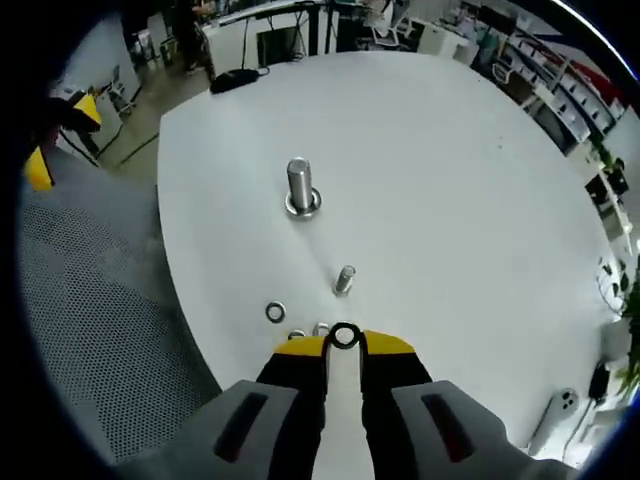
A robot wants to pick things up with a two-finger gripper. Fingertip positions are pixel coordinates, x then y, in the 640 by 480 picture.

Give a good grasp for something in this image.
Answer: [[278, 193], [323, 187]]

